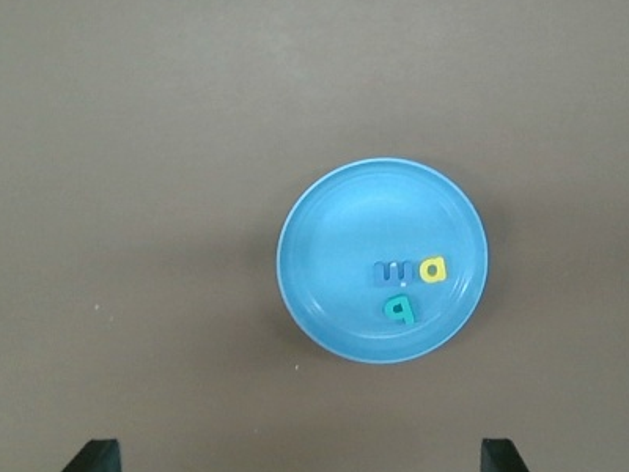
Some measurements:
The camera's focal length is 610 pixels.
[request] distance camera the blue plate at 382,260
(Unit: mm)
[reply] roughly 589 millimeters
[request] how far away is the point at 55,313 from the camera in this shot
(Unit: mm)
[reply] roughly 612 millimeters
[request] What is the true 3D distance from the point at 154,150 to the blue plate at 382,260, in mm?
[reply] roughly 240 millimeters
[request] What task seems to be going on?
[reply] A gripper seems to be picking up toy letters from a plate or placing them on it.
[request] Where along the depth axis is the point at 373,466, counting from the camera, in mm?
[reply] roughly 636 millimeters
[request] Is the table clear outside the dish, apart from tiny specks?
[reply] Yes, apart from tiny specks.
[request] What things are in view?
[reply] A blue plate holding a yellow, a blue and a teal letter sits on a grey-brown surface, with two dark gripper tips at the bottom edge.
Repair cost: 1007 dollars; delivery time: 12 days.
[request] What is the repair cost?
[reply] 1007 dollars
